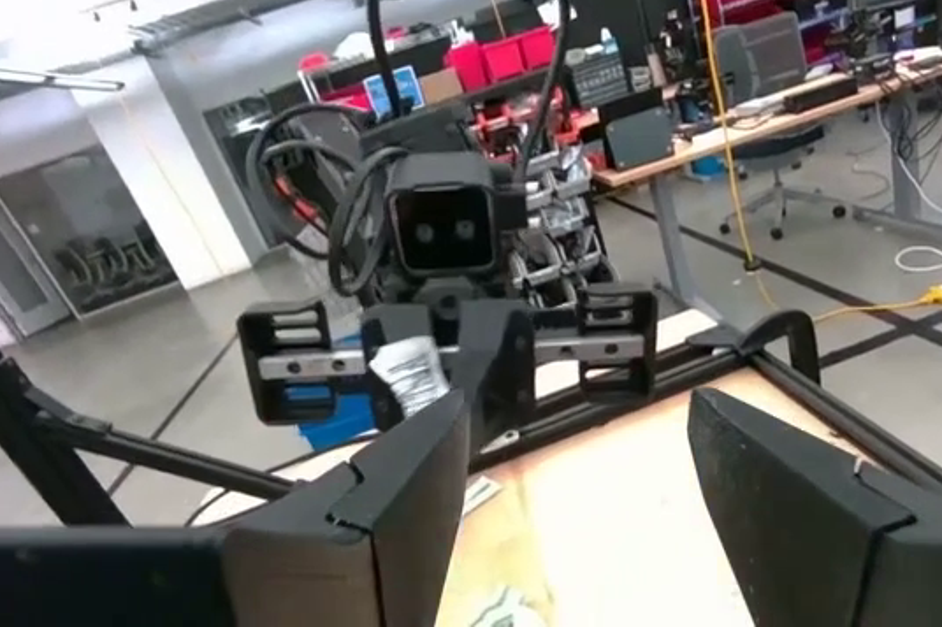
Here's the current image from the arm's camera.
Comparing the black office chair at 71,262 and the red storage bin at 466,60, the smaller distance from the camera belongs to the red storage bin.
